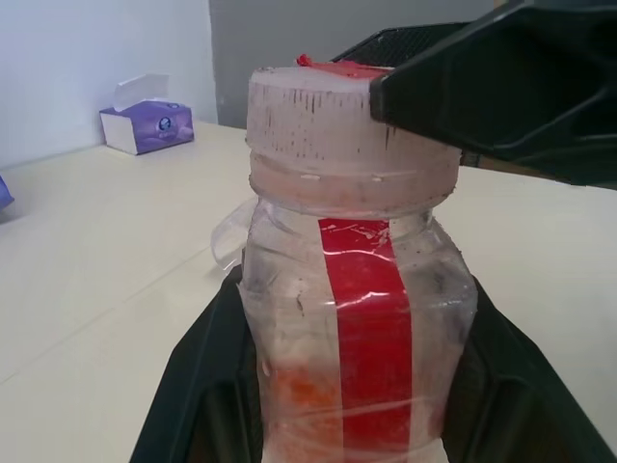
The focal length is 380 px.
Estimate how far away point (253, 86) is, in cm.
6.1
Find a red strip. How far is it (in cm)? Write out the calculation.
Position in the image: (373, 315)
Opposite edges: (340, 338), (411, 330)
Span in the image = sqrt((411 - 340)^2 + (338 - 330)^2) = 71 px
True span: about 1.1 cm
Distance from the camera = focal length * true span / span in the image = 380 * 1.1 / 71 = 5.9 cm
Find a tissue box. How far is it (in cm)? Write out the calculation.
Position in the image: (150, 125)
Opposite edges: (105, 135), (191, 117)
Span in the image = sqrt((191 - 105)^2 + (135 - 117)^2) = 88 px
True span: about 14.3 cm
Distance from the camera = focal length * true span / span in the image = 380 * 14.3 / 88 = 61.8 cm
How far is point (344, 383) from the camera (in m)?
0.061
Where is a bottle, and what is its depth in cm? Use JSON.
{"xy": [359, 288], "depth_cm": 5.8}
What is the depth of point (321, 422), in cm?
6.5
